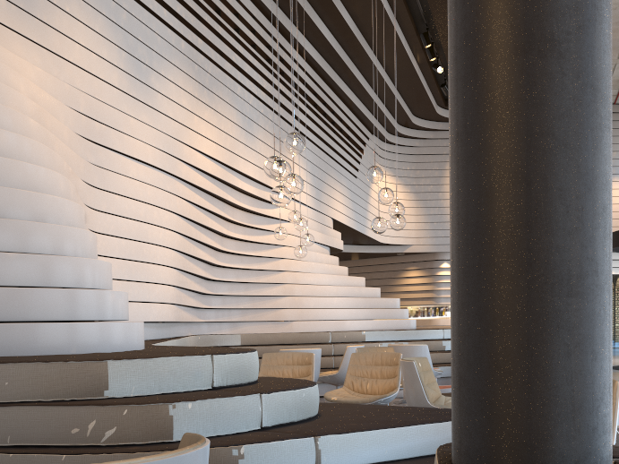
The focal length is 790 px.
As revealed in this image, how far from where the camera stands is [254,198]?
35.2ft

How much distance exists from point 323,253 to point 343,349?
7.21 feet

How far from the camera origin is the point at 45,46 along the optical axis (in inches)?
238

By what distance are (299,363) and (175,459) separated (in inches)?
234

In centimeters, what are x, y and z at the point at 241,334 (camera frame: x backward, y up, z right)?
(-1114, -145, -97)

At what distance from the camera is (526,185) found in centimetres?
172

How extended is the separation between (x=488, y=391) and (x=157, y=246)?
6090mm

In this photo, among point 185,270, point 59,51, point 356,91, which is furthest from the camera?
point 356,91

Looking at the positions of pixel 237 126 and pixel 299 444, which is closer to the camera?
pixel 299 444

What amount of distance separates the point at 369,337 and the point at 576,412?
1047 centimetres

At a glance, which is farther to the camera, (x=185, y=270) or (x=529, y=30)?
(x=185, y=270)

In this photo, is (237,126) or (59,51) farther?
(237,126)

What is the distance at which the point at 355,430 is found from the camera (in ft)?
11.8

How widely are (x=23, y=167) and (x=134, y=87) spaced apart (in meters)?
2.90

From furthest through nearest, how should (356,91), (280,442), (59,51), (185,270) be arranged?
(356,91)
(185,270)
(59,51)
(280,442)

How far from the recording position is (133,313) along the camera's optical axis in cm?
695

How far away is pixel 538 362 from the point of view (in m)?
1.67

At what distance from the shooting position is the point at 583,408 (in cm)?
167

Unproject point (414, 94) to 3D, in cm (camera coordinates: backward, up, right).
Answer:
(-1705, 283, 220)

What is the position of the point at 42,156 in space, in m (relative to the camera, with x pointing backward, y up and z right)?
(-4.95, 0.44, -1.60)

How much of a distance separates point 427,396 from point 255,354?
6.70 feet

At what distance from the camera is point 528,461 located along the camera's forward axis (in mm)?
1650

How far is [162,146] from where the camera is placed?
25.5ft
